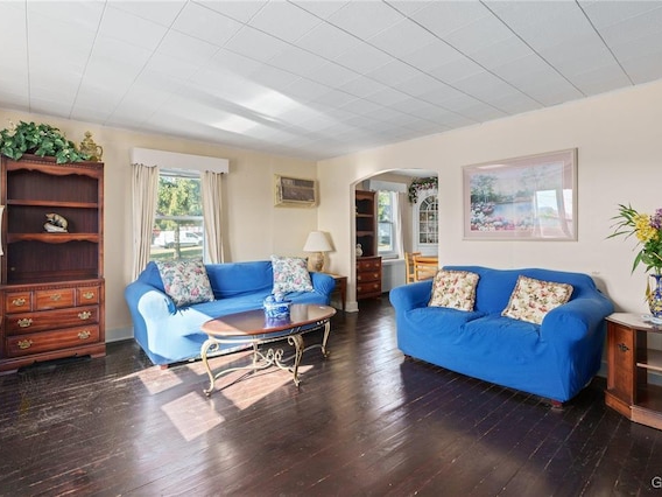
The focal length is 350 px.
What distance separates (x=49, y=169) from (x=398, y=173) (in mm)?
5702

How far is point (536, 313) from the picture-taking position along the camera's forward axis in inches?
120

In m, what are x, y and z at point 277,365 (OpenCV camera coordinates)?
(-0.49, 1.07, 3.21)

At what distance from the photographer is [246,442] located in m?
2.13

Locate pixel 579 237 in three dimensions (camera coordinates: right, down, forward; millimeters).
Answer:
(2302, -103, 3357)

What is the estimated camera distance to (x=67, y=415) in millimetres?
2415

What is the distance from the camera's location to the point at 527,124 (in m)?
3.69

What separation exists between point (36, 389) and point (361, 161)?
4573 mm

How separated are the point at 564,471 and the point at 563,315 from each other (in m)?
1.01

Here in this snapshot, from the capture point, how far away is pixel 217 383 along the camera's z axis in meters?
2.99

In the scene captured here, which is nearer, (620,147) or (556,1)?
(556,1)

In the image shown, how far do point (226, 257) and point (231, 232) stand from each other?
361mm

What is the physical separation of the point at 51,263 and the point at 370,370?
358cm

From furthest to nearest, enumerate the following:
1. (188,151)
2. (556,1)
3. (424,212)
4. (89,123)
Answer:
1. (424,212)
2. (188,151)
3. (89,123)
4. (556,1)

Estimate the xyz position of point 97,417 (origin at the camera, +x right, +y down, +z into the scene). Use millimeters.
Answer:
(-1619, 1166, 2405)

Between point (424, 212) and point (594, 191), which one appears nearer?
point (594, 191)

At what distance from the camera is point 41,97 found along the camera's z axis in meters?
3.17

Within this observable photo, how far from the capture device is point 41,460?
1937 millimetres

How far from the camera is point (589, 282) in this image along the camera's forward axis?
3.13m

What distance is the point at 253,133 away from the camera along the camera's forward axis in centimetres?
434

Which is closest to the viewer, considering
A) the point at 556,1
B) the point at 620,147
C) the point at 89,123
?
the point at 556,1

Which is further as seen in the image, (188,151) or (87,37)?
(188,151)

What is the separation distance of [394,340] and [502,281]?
4.55ft
